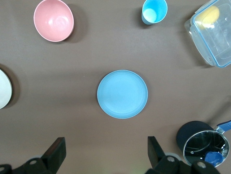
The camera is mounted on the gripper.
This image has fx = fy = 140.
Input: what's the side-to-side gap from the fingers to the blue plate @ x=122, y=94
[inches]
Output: right by 1.6 inches
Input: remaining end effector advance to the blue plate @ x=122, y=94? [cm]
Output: 41.0 centimetres
